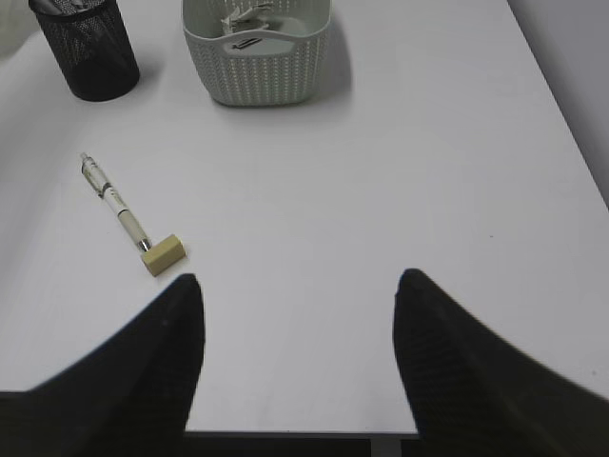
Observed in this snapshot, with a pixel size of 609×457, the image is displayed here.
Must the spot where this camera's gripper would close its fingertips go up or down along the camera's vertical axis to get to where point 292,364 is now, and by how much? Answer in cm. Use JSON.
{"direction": "down", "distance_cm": 8.4}

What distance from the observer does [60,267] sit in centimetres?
38.2

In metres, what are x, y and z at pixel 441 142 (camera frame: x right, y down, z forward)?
(0.135, -0.069, 0.471)

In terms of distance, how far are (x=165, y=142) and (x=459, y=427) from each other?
0.437 meters

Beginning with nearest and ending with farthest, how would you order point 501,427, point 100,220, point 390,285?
point 501,427, point 390,285, point 100,220

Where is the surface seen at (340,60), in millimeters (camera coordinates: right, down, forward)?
(40, -177, 551)

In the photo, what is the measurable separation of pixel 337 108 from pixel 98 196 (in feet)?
0.832

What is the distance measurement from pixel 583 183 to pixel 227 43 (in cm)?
35.6

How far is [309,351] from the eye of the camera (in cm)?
34.0

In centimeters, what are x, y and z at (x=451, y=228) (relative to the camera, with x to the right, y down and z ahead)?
(12.6, 1.6, 40.7)

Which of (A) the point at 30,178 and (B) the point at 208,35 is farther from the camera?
(B) the point at 208,35

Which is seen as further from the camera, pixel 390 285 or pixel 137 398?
pixel 390 285

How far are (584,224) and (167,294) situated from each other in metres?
0.411

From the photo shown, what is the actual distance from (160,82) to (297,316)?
32.3 centimetres

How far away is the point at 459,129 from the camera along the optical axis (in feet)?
1.584

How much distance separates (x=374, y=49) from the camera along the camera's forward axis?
0.565m

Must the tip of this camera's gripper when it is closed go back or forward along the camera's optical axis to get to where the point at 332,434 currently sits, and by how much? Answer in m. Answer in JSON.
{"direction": "forward", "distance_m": 0.188}

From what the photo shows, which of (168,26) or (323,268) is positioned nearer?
(323,268)

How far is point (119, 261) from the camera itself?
38.5cm

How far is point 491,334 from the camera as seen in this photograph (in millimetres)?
88

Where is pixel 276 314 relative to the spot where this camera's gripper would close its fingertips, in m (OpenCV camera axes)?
(-0.022, 0.054, 0.236)

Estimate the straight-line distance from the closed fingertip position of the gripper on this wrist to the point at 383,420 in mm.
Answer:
229

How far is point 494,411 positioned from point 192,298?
2.64 inches

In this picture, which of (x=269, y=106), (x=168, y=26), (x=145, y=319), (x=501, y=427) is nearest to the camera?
(x=501, y=427)

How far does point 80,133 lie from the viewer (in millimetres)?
475

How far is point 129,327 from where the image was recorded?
90mm

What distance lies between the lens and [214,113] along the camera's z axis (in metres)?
0.495
